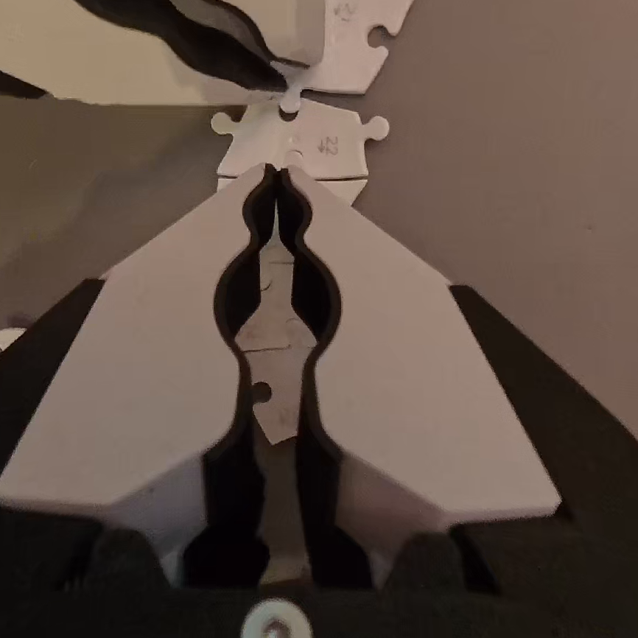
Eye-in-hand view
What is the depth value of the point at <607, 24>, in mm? 125 millimeters
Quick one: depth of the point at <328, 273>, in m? 0.099 meters
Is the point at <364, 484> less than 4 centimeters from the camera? no
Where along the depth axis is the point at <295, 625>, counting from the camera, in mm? 56 millimeters
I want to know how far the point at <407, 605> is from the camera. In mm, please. 57 millimeters
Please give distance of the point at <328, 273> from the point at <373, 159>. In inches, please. 2.3 inches
